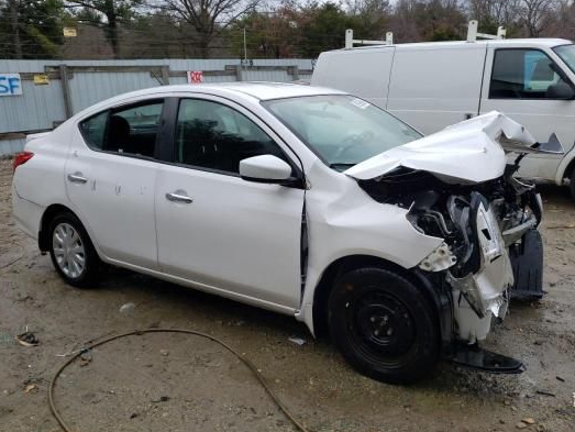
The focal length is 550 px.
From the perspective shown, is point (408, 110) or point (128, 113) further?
point (408, 110)

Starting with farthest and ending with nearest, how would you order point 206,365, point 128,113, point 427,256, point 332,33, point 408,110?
point 332,33 > point 408,110 > point 128,113 > point 206,365 > point 427,256

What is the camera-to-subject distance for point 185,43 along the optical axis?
96.0 ft

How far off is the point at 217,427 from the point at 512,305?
2.53 m

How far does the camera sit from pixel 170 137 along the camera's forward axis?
4053mm

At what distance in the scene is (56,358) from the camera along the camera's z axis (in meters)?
3.81

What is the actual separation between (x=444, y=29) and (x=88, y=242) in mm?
35611

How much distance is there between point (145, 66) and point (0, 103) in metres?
4.06

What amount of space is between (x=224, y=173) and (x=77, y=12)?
2805 cm

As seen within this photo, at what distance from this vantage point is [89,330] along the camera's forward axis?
419 cm

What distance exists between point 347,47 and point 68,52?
17114 millimetres

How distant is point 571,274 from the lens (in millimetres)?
4892

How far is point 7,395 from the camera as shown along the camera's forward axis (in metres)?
3.42

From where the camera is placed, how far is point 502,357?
305 cm

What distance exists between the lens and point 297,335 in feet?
12.9

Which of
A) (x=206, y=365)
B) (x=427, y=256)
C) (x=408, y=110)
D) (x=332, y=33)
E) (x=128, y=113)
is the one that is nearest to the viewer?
(x=427, y=256)

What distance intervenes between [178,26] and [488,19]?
25.3m

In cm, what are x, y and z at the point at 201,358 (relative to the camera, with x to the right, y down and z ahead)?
(-56, 94, 369)

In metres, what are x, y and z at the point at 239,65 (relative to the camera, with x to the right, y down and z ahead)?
(-1.53, -4.79, 17.70)

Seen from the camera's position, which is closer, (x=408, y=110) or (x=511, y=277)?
(x=511, y=277)

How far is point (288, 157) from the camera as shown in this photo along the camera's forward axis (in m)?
3.43

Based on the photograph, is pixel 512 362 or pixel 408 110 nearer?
pixel 512 362

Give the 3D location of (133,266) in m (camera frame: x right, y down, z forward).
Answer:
(-1.20, 0.39, 4.39)
